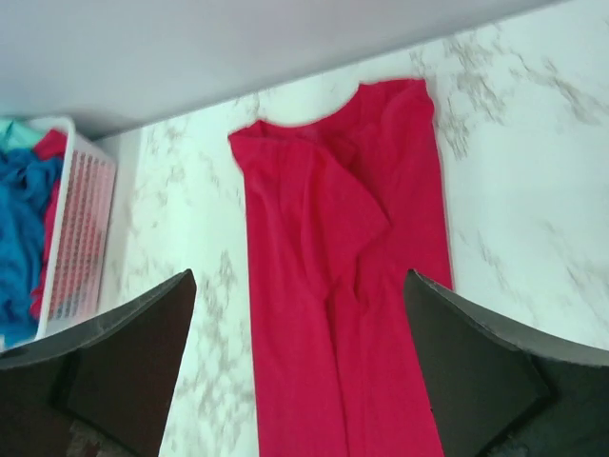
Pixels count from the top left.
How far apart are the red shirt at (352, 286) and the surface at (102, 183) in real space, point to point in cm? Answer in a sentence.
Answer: The red shirt at (352, 286) and the surface at (102, 183) sit about 45.6 centimetres from each other.
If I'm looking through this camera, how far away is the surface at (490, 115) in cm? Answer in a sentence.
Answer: From the look of it, the surface at (490, 115) is 36.7 centimetres from the camera.
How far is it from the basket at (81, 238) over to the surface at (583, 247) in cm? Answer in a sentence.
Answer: A string stretched from the basket at (81, 238) to the surface at (583, 247) would measure 63.7 centimetres.
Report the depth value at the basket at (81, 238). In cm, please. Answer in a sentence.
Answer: The basket at (81, 238) has a depth from the camera of 57.0 centimetres.
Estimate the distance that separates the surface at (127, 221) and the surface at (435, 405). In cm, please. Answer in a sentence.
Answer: Measured point to point, the surface at (127, 221) and the surface at (435, 405) are 60.1 centimetres apart.
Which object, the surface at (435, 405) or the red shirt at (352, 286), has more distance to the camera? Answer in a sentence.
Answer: In this photo, of the surface at (435, 405) and the red shirt at (352, 286), the more distant one is the red shirt at (352, 286).
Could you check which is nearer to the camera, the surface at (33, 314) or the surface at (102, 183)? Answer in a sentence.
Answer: Looking at the surface at (33, 314) and the surface at (102, 183), the camera sits closer to the surface at (33, 314).
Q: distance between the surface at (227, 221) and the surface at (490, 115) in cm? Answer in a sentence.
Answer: The distance separating the surface at (227, 221) and the surface at (490, 115) is roughly 33.8 centimetres.
